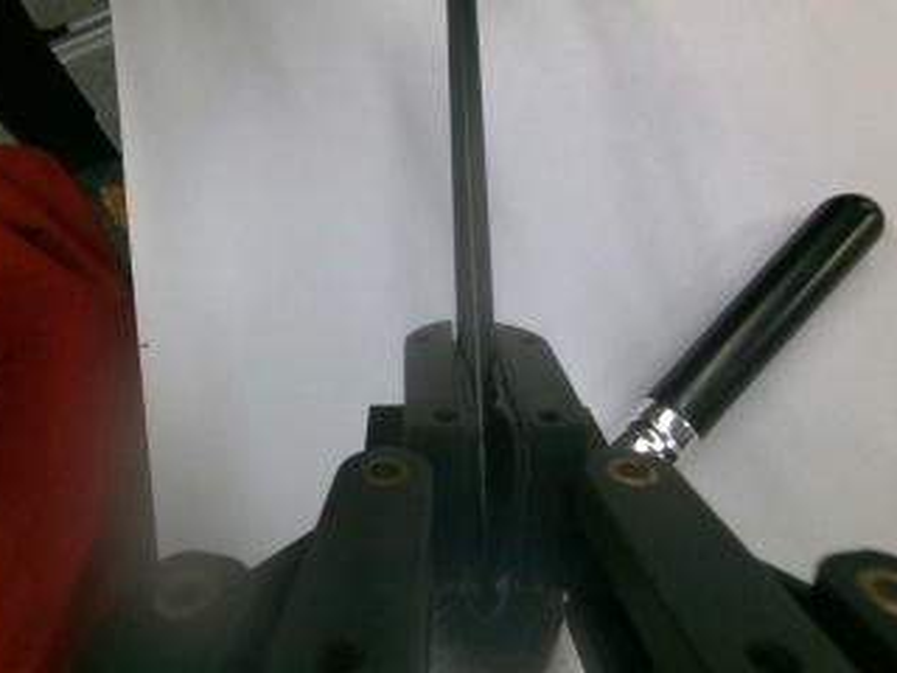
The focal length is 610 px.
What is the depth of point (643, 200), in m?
0.181
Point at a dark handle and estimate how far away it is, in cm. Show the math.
Position in the image: (699, 388)
Edge pixels: (748, 287), (794, 328)
Apparent size = sqrt((794 - 748)^2 + (328 - 287)^2) = 62 px
True size ≈ 1.5 cm
Distance = focal length * true size / apparent size = 610 * 1.5 / 62 = 14.8 cm
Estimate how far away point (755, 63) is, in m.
0.187
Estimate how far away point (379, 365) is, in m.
0.181
